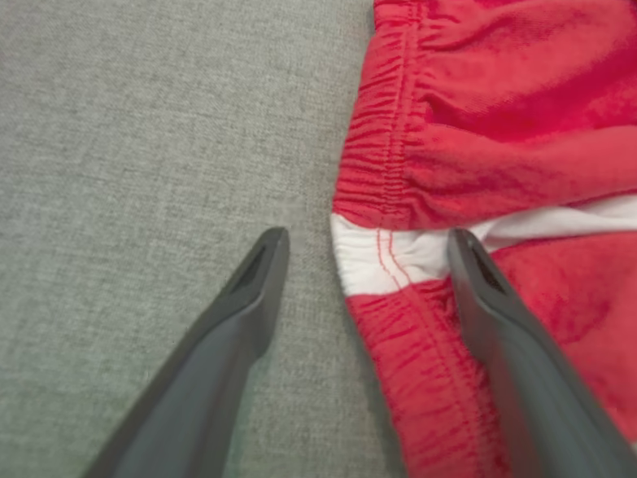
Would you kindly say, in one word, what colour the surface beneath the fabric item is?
Grey
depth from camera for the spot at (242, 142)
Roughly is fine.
122mm
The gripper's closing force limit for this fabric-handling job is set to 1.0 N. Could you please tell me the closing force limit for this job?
1.0 N
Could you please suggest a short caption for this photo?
Gripper over a red and white garment
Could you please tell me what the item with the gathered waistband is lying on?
A grey surface
